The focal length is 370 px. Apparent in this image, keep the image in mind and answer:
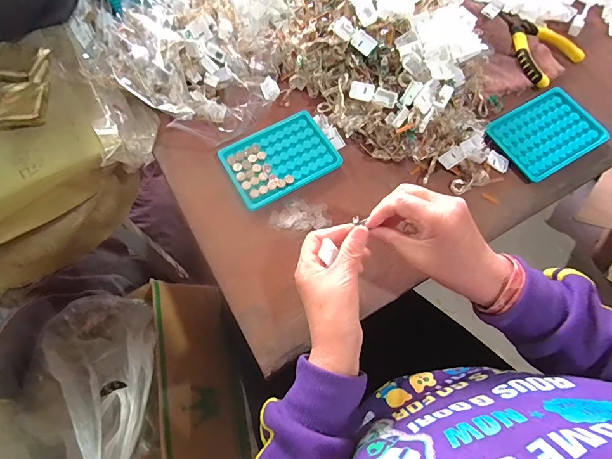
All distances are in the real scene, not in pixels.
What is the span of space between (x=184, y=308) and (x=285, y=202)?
1.115ft

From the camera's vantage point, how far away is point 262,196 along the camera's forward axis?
437 millimetres

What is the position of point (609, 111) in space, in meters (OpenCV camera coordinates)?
(0.413, -0.161, 0.516)

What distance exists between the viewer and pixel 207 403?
616 mm

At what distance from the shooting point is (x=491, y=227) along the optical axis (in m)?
0.449

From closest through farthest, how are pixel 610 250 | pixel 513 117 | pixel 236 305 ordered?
pixel 236 305 → pixel 513 117 → pixel 610 250

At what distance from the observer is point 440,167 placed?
46.3 cm

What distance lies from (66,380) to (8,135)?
1.141 feet

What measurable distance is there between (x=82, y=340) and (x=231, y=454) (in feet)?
1.071

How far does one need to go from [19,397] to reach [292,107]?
2.287 ft

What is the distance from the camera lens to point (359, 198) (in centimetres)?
45.1

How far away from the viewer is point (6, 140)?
0.438m

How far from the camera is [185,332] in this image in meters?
0.645

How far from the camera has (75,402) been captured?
495 mm

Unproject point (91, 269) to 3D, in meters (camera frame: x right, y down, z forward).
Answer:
(-0.485, 0.090, 0.814)

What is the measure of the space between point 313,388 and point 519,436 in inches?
5.74

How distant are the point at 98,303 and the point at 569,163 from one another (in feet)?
2.640

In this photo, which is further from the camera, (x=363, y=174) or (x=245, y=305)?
(x=363, y=174)

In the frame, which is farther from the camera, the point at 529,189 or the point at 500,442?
the point at 529,189

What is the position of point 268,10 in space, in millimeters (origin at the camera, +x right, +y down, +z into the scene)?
(-58, -332, 555)

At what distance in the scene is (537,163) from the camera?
47.0 centimetres

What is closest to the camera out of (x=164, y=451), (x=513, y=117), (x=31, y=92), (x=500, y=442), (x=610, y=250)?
(x=500, y=442)

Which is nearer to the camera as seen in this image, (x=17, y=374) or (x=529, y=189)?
(x=529, y=189)
